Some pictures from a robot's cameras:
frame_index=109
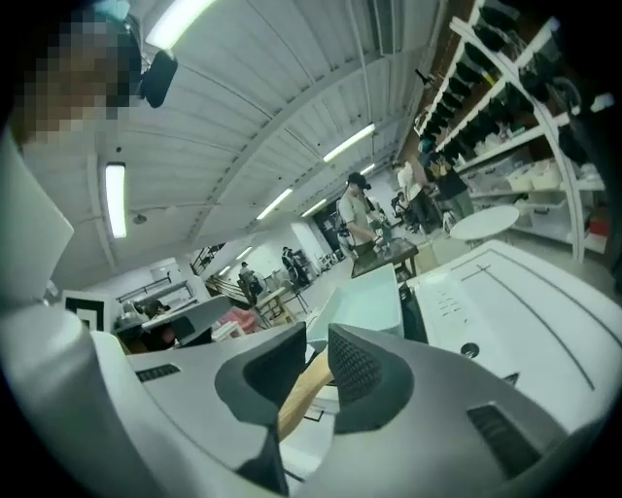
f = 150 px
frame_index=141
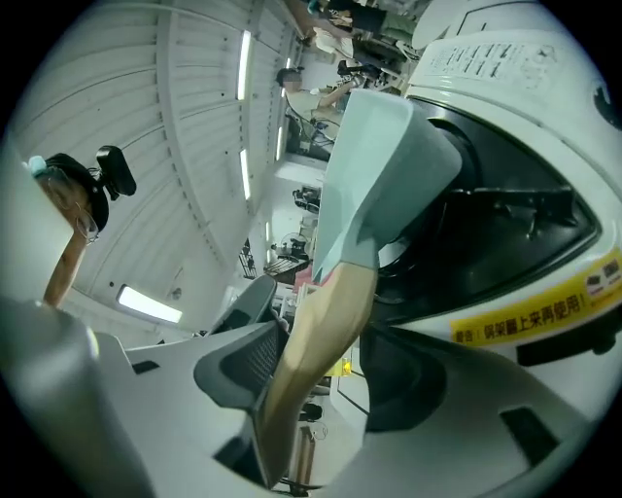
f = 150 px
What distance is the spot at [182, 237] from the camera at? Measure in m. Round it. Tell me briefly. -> 2.2 m from the camera.
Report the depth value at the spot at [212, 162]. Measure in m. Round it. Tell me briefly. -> About 2.5 m from the camera.
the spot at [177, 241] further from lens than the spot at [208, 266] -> No
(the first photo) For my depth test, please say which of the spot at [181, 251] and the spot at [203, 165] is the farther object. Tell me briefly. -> That's the spot at [181, 251].
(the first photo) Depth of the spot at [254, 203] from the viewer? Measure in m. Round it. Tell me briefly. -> Its depth is about 4.2 m.
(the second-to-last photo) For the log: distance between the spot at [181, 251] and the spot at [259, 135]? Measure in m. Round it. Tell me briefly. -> The distance is about 3.6 m.
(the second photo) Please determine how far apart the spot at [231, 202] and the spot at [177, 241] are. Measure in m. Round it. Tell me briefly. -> About 2.2 m apart.
